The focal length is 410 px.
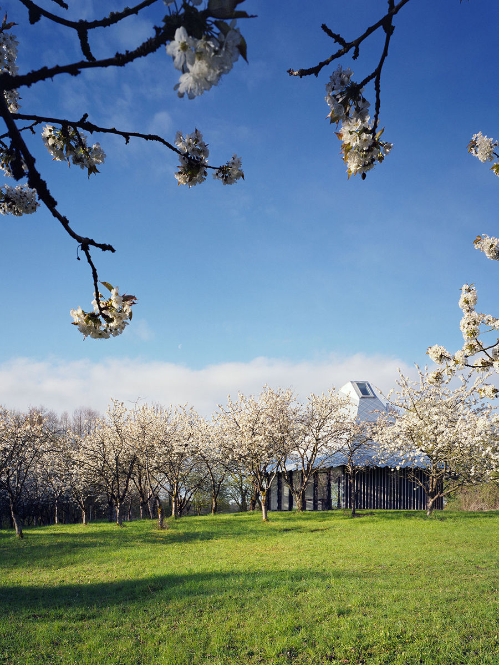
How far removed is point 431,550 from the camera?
1116 cm

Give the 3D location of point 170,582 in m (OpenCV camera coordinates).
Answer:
(-1.53, 4.85, 7.96)

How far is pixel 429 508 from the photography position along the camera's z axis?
18.1 meters

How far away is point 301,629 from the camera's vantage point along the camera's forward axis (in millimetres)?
5234

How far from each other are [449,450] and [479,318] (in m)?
14.3

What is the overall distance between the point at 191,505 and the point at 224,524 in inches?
662

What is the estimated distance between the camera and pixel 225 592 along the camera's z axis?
691 centimetres

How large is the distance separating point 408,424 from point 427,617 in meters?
14.3

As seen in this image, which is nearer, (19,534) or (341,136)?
(341,136)

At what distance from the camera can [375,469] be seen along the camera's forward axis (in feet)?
77.2

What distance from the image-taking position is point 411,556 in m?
10.3

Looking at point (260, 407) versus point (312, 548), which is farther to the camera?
point (260, 407)

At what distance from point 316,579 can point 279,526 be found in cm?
954

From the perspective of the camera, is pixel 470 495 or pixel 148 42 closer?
pixel 148 42

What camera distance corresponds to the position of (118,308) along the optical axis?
2590mm

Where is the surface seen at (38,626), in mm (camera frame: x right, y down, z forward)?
(-2991, 4171, 5820)

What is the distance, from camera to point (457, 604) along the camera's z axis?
6199 millimetres

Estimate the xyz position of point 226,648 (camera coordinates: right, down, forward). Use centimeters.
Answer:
(-27, 373, 485)

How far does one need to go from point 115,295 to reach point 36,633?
5638mm

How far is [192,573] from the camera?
28.4ft

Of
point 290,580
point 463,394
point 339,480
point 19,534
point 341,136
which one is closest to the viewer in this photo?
point 341,136

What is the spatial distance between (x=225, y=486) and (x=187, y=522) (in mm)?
13824

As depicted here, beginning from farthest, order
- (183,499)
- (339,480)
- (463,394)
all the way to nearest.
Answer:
1. (183,499)
2. (339,480)
3. (463,394)
